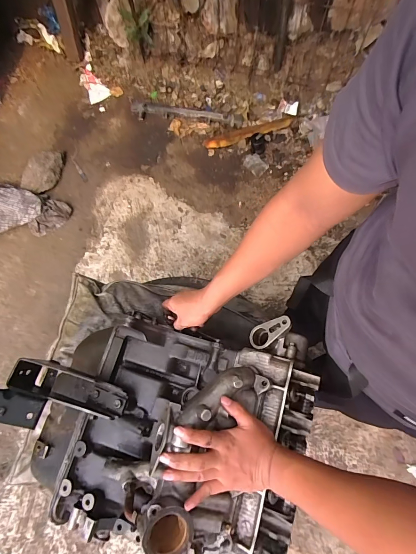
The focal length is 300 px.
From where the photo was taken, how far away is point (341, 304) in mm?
383

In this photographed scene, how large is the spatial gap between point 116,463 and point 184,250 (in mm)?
984

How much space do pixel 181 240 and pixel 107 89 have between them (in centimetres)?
92.3

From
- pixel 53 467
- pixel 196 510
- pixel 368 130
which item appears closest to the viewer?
pixel 368 130

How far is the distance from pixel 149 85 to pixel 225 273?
1439 mm

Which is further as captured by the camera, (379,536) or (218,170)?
(218,170)

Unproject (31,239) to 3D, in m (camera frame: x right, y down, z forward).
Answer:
(-0.792, -0.170, 1.356)

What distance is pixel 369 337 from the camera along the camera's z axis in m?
0.318

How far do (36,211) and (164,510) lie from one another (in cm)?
131.1

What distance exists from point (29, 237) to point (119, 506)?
4.003 feet

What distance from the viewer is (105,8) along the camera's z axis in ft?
4.799

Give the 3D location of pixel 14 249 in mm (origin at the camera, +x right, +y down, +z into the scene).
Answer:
(-862, -125, 1344)

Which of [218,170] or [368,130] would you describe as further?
[218,170]

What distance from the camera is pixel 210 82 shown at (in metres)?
1.478

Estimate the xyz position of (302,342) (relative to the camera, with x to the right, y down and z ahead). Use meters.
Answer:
(0.168, 0.115, 0.534)

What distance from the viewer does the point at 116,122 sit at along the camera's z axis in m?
1.509

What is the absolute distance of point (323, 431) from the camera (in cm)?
120.2

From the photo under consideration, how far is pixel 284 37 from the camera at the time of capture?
1.295m

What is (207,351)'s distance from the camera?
0.543 metres

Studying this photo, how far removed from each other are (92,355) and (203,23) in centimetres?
154.0

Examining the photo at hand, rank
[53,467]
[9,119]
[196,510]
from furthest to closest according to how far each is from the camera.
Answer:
[9,119] > [53,467] > [196,510]

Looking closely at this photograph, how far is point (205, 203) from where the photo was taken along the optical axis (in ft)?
4.683
